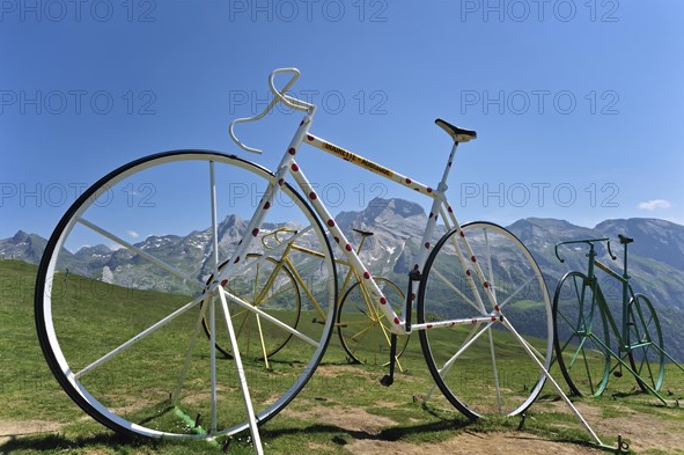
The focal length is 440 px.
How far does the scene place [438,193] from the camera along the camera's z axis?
574 cm

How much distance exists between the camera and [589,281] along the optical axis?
29.1 feet

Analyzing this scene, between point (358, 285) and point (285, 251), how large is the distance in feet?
8.03

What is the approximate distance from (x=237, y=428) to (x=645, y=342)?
10073 mm

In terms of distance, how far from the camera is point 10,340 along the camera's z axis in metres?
8.60

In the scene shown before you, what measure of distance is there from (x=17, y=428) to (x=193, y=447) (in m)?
1.81

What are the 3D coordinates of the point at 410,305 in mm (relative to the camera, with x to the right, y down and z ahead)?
(804, 913, 5169)

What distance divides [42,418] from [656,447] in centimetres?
701

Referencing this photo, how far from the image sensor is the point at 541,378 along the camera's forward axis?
245 inches

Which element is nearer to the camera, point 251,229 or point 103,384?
point 251,229

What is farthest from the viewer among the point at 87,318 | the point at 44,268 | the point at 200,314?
the point at 87,318

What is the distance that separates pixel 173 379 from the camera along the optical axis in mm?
6447

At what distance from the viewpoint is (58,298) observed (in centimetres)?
1859

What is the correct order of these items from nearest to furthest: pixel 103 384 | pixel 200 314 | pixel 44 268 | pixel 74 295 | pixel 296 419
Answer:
pixel 44 268
pixel 200 314
pixel 296 419
pixel 103 384
pixel 74 295

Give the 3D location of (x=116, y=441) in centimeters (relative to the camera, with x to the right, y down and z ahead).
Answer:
(-183, 174, 357)

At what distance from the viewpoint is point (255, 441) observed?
321 cm

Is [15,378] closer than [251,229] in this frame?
No

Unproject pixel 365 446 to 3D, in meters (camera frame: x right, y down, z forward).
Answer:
(0.23, 2.18, 4.38)

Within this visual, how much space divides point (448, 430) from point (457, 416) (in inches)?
22.4

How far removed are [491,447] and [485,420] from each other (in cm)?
81

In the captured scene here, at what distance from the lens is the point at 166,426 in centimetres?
403

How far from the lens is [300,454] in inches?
154

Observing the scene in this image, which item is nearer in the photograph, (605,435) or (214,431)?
(214,431)
